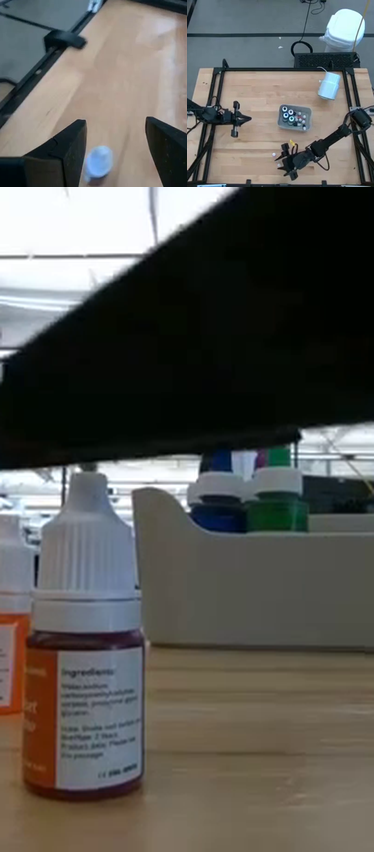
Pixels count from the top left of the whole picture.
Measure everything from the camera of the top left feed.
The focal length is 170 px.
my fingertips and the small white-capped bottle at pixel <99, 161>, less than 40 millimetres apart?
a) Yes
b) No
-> a
